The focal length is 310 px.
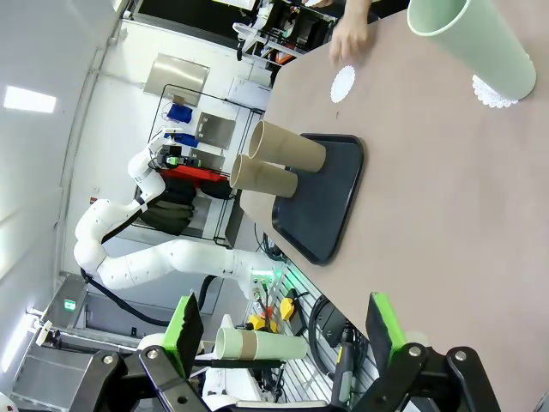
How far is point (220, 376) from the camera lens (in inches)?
49.51

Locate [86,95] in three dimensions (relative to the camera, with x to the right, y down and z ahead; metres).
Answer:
(-2.553, -1.613, 3.385)

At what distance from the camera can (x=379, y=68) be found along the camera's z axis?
1.799 feet

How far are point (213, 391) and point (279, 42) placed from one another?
3.114 m

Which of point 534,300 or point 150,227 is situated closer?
point 534,300

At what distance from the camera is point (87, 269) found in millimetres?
918

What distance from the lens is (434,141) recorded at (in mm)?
397

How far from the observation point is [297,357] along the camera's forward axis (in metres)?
0.826

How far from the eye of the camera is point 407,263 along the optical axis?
40.3cm

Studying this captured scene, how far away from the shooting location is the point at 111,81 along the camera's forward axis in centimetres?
361.4

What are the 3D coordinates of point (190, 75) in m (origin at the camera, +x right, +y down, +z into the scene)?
(-1.202, -1.961, 3.926)

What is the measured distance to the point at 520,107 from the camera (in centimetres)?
26.7

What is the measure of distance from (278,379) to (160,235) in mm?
3692

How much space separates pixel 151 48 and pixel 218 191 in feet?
7.569

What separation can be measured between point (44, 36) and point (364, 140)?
2926mm

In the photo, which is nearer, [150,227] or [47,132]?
[47,132]

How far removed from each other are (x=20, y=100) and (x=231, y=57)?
116.95 inches

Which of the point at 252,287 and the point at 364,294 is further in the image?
the point at 252,287

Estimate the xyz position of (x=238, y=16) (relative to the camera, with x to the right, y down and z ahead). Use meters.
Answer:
(-0.586, -3.011, 3.990)

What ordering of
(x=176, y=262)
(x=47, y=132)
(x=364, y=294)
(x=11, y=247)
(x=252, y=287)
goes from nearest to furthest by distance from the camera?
(x=364, y=294) < (x=176, y=262) < (x=252, y=287) < (x=11, y=247) < (x=47, y=132)

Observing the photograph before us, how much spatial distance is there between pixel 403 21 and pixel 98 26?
153.49 inches

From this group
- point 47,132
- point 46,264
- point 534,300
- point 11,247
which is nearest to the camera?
point 534,300

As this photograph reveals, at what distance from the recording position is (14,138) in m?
1.968
